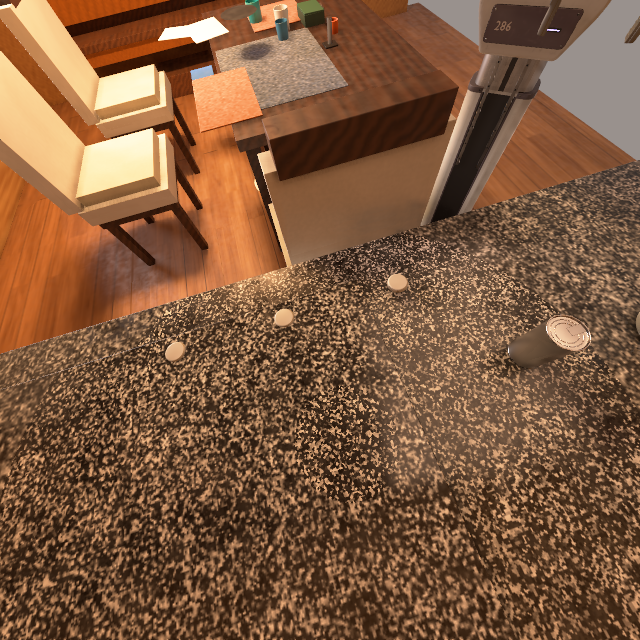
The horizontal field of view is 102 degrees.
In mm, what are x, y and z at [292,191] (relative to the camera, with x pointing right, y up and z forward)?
(-67, 312, 624)

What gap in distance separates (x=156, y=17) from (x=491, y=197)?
359.5 cm

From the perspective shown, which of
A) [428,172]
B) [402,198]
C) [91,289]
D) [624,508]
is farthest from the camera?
[91,289]

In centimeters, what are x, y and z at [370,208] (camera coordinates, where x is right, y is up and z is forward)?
(14.6, 32.3, 74.5)

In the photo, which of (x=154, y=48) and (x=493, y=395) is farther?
(x=154, y=48)

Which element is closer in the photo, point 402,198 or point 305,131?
point 305,131

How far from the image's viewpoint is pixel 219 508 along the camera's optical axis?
419mm

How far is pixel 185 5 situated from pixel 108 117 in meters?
1.868

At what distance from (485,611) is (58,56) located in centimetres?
295.5

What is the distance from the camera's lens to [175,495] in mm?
432

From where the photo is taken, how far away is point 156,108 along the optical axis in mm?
1796

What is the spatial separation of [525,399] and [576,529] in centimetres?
18.9

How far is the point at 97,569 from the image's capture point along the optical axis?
40.0cm

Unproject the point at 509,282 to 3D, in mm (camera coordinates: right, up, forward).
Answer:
(419, 83, 568)

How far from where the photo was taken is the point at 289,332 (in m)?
0.539

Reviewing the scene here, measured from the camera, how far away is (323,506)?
0.407m

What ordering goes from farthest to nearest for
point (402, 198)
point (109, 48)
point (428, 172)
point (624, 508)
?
point (109, 48), point (402, 198), point (428, 172), point (624, 508)

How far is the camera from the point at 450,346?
0.520 meters

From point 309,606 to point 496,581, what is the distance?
0.270 metres

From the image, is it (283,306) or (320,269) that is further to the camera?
(320,269)

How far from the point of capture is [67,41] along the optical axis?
170.2 cm

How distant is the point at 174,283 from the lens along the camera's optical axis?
1.789 m

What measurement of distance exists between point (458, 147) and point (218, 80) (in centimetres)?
125.1
